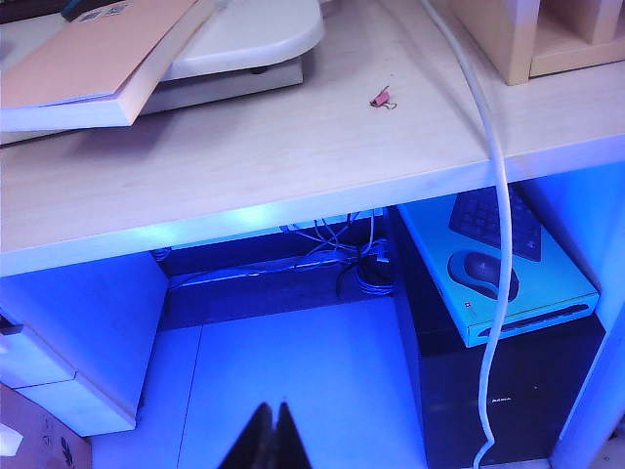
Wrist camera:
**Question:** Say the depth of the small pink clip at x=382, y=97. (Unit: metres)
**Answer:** 0.385 metres from the camera.

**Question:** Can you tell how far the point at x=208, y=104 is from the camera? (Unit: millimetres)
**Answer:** 426 millimetres or so.

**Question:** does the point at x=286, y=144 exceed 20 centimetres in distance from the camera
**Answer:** yes

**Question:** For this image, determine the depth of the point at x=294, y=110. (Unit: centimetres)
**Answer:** The point at x=294, y=110 sits about 39.3 centimetres away.

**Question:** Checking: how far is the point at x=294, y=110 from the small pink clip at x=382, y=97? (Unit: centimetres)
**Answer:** They're about 7.8 centimetres apart.

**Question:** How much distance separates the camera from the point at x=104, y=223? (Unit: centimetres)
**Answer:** 33.6 centimetres, roughly.

